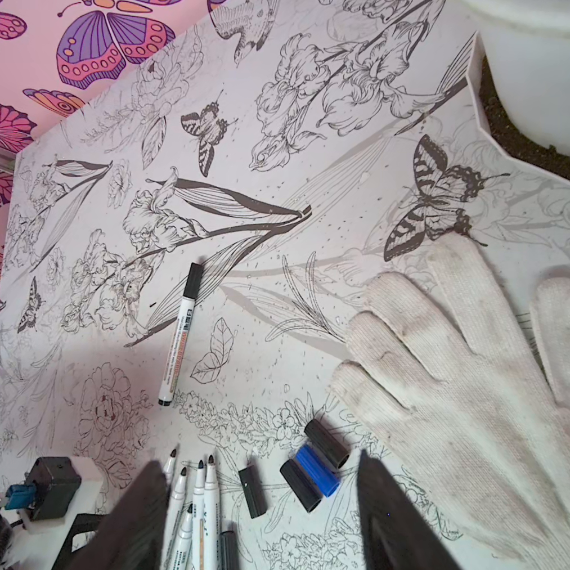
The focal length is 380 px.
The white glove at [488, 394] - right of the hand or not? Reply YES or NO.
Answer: YES.
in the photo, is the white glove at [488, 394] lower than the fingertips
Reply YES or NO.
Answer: NO.
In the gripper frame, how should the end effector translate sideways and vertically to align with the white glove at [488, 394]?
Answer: 5.3 inches right, 3.0 inches down.
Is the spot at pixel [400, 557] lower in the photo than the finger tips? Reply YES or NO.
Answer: YES.
